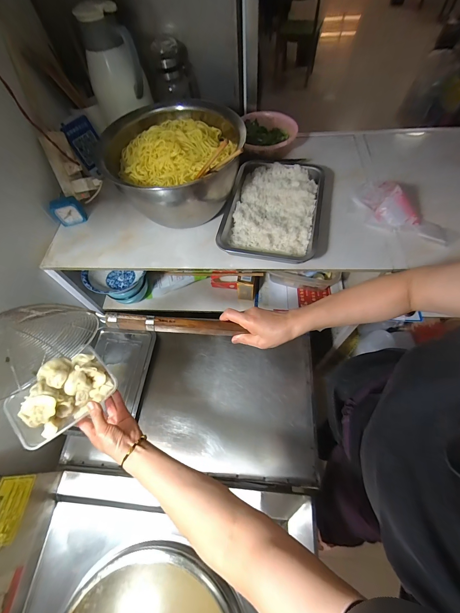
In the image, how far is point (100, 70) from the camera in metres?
0.596

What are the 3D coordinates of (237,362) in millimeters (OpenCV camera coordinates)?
(20, 158, 724)

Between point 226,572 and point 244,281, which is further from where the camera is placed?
point 244,281

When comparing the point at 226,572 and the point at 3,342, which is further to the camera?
the point at 3,342

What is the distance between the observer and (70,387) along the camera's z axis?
0.457m

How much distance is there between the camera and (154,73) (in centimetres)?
63.6

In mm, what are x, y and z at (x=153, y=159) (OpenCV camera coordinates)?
(-162, -309, 545)

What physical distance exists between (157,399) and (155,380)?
51 millimetres

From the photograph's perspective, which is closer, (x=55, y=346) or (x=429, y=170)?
(x=55, y=346)

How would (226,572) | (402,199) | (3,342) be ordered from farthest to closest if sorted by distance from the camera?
(402,199), (3,342), (226,572)

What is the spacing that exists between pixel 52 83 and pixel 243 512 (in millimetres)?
934

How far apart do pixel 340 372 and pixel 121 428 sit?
16.88 inches

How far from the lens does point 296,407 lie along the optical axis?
65.3 centimetres

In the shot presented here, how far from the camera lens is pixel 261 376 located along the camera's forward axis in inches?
27.62

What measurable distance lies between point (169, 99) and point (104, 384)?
72.6 centimetres

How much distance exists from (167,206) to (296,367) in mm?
513

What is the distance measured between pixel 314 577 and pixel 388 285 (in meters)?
0.371

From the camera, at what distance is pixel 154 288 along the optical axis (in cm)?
82.8

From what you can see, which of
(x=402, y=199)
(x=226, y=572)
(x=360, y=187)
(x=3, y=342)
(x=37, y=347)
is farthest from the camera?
(x=360, y=187)

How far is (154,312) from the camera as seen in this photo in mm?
794

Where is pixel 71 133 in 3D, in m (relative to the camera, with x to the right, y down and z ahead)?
(-0.391, -0.429, 0.640)

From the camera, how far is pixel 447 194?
63.5cm

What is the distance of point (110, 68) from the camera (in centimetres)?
58.4
